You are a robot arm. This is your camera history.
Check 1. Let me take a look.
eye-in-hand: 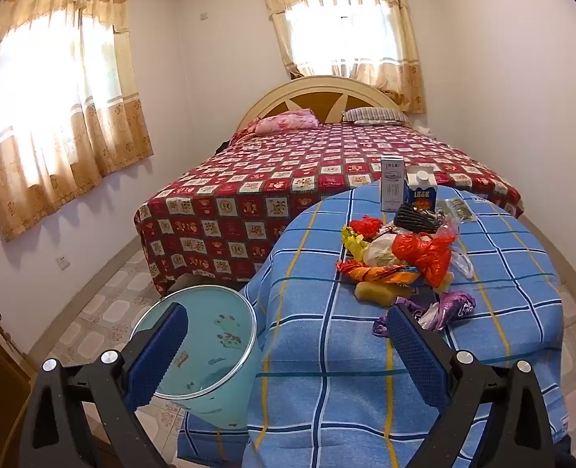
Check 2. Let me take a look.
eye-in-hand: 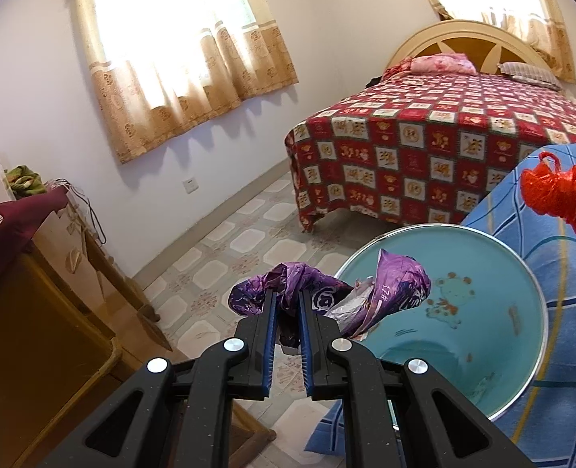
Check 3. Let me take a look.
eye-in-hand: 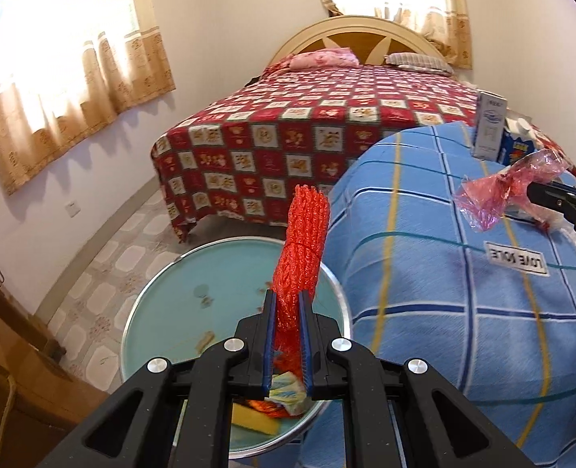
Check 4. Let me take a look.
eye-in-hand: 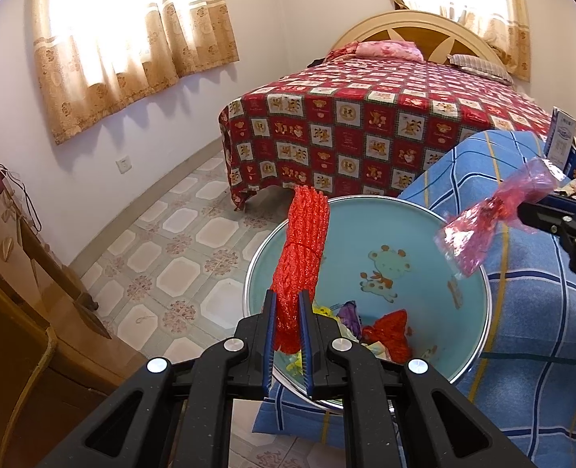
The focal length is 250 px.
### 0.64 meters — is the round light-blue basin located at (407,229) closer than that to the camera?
Yes.

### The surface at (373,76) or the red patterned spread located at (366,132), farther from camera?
It's the surface at (373,76).

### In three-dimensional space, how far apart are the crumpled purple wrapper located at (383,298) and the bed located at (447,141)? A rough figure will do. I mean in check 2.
About 0.68 meters.

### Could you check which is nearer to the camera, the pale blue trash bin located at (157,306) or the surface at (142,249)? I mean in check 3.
It looks like the pale blue trash bin located at (157,306) is nearer.

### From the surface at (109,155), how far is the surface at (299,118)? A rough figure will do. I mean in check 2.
~1.61 meters

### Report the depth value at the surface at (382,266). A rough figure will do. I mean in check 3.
Somewhere near 0.21 meters.

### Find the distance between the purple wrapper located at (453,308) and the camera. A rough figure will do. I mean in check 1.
0.24 meters, roughly.

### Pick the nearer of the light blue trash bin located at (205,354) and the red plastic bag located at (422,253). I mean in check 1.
the red plastic bag

